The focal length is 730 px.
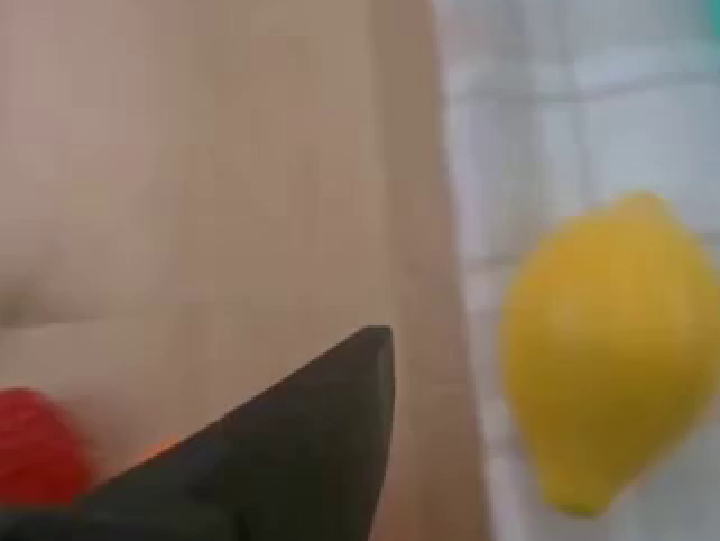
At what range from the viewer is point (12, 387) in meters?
0.18

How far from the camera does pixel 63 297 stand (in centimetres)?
19.0

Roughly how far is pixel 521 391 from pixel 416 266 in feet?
0.18

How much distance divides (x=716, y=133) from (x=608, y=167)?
0.091 feet

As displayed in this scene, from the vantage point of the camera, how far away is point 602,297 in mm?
119

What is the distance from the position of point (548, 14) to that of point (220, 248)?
0.10 m

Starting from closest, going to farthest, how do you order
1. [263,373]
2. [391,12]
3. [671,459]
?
[671,459] < [263,373] < [391,12]

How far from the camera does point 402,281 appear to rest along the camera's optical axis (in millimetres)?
173

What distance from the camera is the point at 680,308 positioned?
0.381 ft

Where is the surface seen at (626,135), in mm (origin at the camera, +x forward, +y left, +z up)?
(166, -64, 32)

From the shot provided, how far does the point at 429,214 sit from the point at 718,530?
0.10 meters

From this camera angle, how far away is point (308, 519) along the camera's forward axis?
74 mm

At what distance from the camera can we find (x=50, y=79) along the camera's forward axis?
21.2 centimetres

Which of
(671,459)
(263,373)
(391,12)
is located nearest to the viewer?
(671,459)

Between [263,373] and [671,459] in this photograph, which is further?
[263,373]

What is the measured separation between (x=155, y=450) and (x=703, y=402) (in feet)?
0.39

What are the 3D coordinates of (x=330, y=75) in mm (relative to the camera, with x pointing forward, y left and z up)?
(194, 7, 51)

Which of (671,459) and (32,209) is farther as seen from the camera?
(32,209)

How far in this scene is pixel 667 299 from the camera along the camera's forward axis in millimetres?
116

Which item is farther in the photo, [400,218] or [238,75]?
[238,75]

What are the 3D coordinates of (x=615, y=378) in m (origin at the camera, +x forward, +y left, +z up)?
(0.115, -0.042, -0.018)

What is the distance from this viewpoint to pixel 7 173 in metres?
0.20

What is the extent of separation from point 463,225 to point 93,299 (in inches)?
3.58
